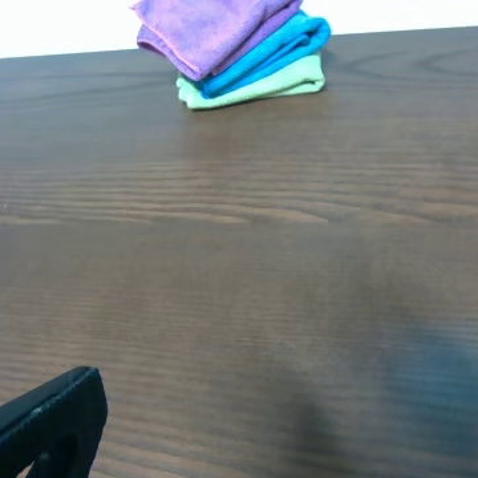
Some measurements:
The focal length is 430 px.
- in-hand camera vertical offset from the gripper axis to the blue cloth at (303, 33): up: 68 mm
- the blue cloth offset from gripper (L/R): right: 4 mm
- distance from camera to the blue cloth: 442 mm
